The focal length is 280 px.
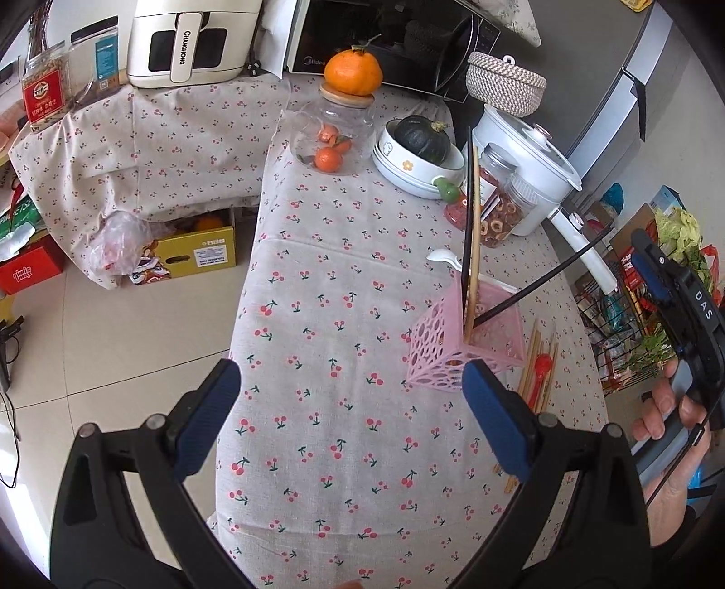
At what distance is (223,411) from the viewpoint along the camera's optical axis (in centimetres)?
8.9

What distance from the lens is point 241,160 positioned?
1.584ft

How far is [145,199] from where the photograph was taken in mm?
389

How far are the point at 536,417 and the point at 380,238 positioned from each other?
0.313 meters

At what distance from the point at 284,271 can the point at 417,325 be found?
15.4 cm

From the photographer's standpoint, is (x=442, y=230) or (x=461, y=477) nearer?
(x=461, y=477)

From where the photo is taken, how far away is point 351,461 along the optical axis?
209 mm

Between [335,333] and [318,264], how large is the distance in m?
0.083

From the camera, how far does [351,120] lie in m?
0.359

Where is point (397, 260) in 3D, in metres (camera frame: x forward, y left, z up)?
(0.351, -0.060, 0.032)

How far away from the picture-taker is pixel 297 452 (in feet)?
0.660

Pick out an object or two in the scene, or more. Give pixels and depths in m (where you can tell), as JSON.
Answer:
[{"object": "dark squash", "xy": [418, 150], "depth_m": 0.392}, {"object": "white pot", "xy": [525, 150], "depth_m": 0.335}, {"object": "wooden chopstick", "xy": [474, 244], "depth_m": 0.212}, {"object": "pink perforated holder", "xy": [458, 340], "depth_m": 0.190}, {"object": "cherry-print table", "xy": [340, 281], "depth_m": 0.308}, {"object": "wire rack", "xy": [635, 326]}]

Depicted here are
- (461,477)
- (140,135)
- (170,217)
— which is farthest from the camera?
(170,217)

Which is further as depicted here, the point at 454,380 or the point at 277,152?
the point at 277,152

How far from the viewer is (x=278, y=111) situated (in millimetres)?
444

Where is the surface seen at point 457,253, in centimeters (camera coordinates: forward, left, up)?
(39.5, -16.1, 4.8)

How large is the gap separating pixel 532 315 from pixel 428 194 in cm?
26.1

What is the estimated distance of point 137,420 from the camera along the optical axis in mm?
384
